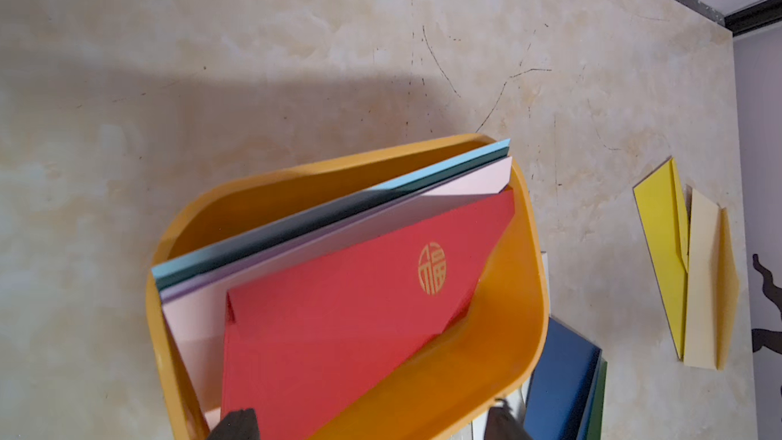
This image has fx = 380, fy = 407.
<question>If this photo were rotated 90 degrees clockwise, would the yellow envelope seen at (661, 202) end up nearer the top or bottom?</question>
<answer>Bottom</answer>
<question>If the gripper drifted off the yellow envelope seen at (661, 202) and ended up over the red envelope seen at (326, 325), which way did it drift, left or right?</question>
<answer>Left</answer>
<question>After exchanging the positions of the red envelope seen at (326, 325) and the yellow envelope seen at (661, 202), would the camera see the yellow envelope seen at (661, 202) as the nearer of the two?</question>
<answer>Yes</answer>
